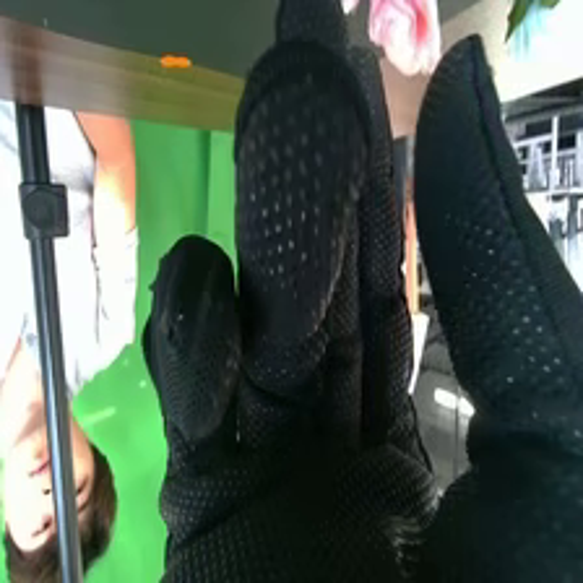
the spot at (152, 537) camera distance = 41 inches.
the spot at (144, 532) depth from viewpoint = 40 inches.
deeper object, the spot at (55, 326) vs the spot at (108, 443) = The spot at (108, 443).
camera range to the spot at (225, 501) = 3 inches.
